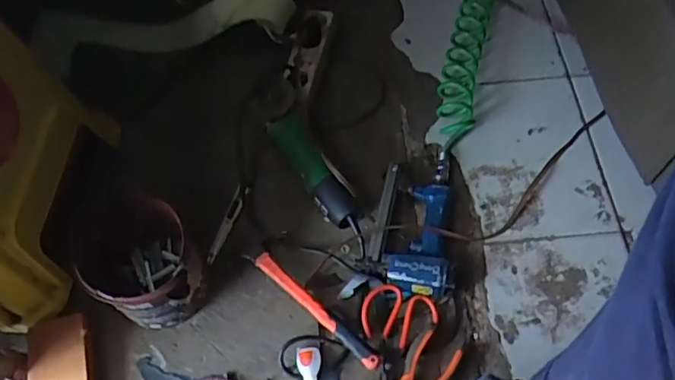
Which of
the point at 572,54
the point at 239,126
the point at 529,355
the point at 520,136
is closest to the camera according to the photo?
the point at 529,355

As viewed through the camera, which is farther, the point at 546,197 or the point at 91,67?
the point at 91,67

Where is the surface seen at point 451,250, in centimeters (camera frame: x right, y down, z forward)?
(16.9, 8.9, 86.3)

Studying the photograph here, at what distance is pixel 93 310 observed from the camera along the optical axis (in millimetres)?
816

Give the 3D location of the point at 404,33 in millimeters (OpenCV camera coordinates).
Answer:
(131, -310, 1155)

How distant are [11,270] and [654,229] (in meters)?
0.737

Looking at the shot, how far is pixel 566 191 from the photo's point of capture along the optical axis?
91.9cm

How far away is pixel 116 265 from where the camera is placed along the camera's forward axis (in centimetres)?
83.4

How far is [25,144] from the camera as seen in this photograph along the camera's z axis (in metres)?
0.739

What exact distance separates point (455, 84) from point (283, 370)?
1.837 ft

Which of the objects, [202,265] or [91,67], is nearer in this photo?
[202,265]

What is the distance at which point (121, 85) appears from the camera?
1084mm

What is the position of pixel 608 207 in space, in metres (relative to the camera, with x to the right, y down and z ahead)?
(0.417, 0.028, 0.900)

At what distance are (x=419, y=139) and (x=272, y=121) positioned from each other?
257mm

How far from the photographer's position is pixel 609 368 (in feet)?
0.873

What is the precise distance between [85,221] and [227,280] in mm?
212

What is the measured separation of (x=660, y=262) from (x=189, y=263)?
65.0 cm

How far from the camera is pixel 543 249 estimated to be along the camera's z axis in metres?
0.871

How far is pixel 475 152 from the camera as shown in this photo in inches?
37.84

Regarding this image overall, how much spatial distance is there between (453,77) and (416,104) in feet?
0.265

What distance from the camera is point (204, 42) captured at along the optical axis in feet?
3.254

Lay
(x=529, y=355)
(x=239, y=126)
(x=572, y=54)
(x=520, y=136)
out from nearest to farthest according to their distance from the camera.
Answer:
(x=529, y=355) → (x=239, y=126) → (x=520, y=136) → (x=572, y=54)

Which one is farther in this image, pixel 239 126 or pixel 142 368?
pixel 239 126
